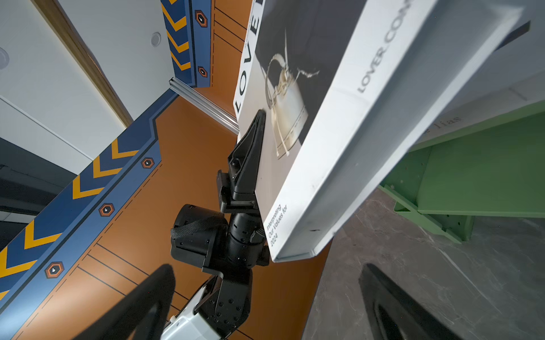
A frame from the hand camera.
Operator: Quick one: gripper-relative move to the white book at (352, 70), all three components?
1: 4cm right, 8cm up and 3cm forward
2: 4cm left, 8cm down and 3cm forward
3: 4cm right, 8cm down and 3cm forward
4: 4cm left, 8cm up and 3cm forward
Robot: 1: 4cm right, 8cm up and 3cm forward
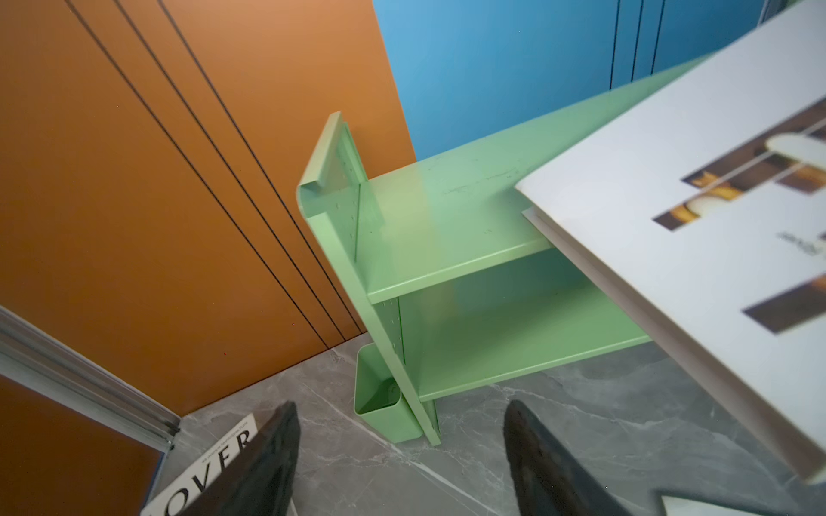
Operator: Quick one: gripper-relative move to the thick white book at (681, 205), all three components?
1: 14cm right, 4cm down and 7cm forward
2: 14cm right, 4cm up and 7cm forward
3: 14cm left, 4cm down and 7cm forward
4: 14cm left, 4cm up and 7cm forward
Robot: 2: 14cm right, 4cm up and 7cm forward
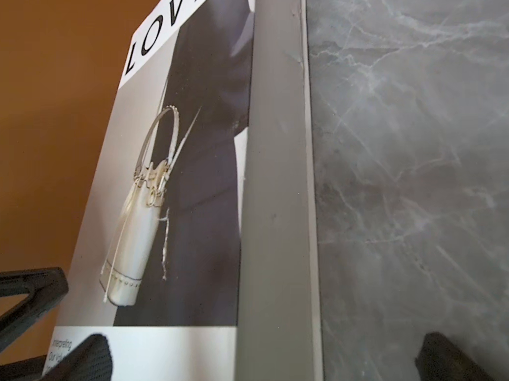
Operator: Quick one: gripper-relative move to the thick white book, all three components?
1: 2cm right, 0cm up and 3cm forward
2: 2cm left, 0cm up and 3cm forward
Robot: 2: 2cm left, 0cm up and 3cm forward
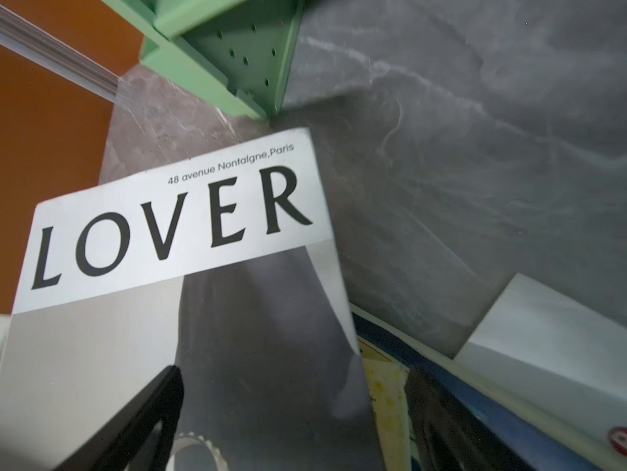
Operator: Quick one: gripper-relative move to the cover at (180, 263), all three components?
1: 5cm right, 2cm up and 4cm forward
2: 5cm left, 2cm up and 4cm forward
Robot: 2: 5cm left, 2cm up and 4cm forward
